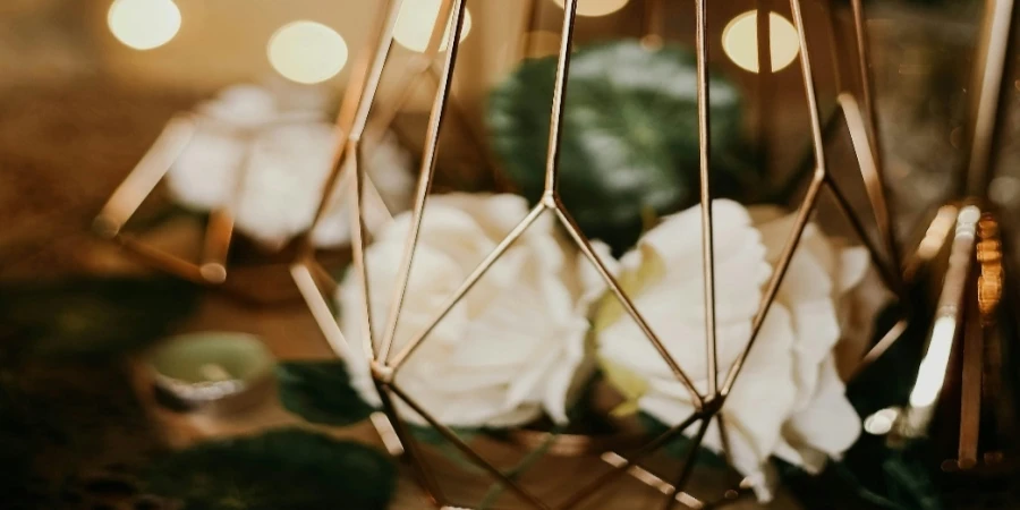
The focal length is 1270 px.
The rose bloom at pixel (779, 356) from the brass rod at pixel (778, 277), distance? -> roughly 1.1 inches
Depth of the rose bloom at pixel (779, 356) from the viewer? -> roughly 15.5 inches
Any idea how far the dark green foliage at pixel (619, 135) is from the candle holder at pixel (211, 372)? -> roughly 8.0 inches
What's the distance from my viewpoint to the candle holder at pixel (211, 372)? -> roughly 20.8 inches
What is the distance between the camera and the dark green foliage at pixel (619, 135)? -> roughly 17.8 inches
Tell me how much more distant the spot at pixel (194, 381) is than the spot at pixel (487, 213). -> roughly 3.2 inches
